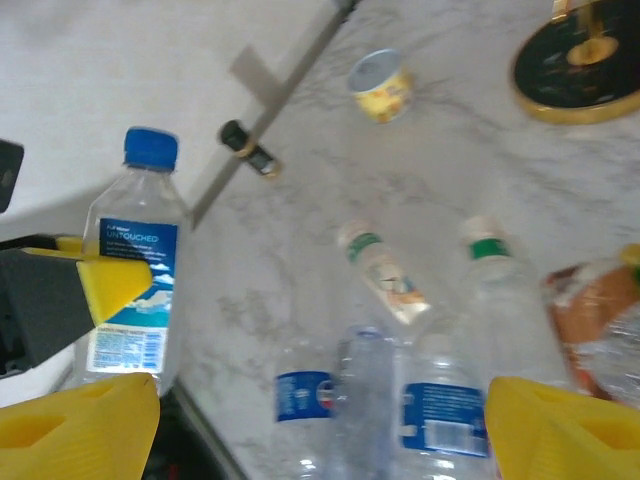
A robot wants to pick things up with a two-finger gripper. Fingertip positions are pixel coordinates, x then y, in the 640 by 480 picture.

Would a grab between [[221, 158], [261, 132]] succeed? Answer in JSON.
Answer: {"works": true}

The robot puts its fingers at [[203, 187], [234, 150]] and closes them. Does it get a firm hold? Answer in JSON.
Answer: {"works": false, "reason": "finger_hits_object"}

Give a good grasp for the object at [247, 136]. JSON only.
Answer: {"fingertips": [[227, 159], [255, 128]]}

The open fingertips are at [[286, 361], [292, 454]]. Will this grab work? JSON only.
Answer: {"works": true}

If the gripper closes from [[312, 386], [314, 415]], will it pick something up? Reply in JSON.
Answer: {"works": false, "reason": "too_narrow"}

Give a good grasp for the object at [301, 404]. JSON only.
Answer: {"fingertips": [[311, 366], [315, 437]]}

